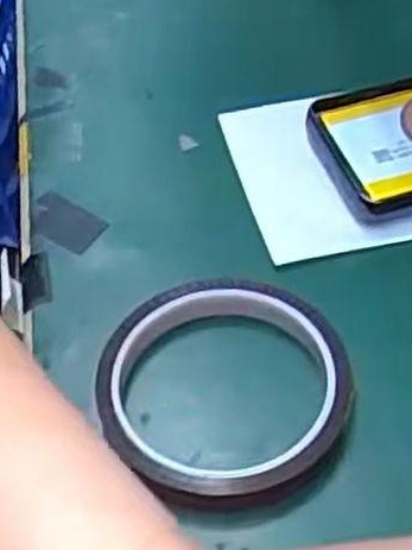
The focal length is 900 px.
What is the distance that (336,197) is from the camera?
395 millimetres

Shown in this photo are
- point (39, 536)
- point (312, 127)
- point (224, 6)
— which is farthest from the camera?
point (224, 6)

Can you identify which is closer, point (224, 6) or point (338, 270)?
point (338, 270)

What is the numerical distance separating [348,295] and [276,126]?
4.10 inches

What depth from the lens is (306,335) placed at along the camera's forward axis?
1.132 ft

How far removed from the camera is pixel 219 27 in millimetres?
481

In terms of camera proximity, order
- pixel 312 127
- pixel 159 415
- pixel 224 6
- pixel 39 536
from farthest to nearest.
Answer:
pixel 224 6, pixel 312 127, pixel 159 415, pixel 39 536

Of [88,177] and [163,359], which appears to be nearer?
[163,359]

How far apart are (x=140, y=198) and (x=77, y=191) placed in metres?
0.031

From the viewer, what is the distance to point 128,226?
39.6cm

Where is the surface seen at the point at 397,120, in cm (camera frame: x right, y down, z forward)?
(8.8, -7.1, 41.5)

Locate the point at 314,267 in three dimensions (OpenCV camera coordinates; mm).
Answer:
(45, -3, 376)

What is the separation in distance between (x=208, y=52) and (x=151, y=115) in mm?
55

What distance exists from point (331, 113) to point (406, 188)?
0.176 feet

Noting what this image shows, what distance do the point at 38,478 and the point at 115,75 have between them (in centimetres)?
27.8

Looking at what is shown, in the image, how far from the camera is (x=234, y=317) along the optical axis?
1.182ft

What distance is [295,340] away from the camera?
355 millimetres

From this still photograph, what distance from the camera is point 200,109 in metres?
0.438

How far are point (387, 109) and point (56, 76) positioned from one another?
169 millimetres

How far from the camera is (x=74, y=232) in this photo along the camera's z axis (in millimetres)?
399

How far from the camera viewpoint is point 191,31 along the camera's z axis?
0.481 meters

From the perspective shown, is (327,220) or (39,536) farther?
(327,220)

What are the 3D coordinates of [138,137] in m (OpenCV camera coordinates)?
(-0.032, -0.066, 0.430)
